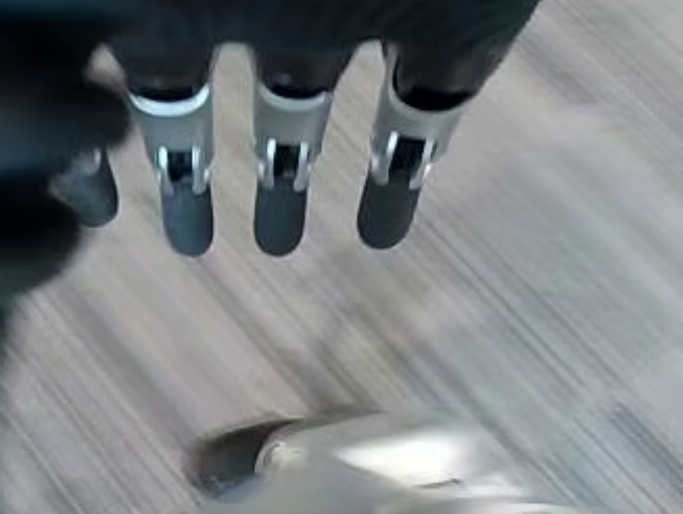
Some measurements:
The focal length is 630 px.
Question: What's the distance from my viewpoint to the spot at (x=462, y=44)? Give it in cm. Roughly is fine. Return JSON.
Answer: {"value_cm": 10}

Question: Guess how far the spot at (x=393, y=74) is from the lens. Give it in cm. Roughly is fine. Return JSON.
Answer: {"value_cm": 13}

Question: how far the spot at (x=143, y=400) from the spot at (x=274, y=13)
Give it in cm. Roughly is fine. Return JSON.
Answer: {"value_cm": 54}

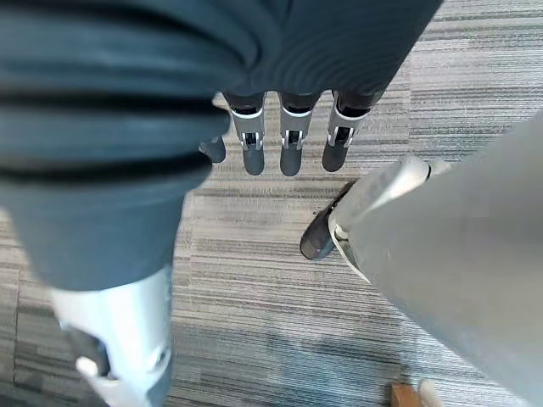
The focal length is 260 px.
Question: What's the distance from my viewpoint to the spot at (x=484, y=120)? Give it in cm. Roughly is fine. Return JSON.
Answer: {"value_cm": 49}

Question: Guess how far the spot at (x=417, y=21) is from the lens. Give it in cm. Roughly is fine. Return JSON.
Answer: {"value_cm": 7}

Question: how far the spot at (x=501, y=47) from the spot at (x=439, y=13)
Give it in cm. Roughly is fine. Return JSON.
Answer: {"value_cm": 14}

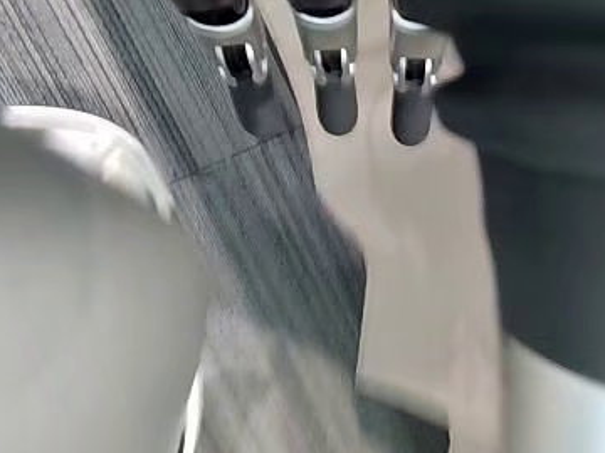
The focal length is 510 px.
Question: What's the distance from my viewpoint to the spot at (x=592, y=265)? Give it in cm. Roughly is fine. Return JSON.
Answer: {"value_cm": 6}

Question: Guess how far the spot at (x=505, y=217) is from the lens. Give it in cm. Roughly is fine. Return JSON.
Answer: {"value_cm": 7}

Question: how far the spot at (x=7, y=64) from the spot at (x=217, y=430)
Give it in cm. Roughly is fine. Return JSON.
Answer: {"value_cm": 47}

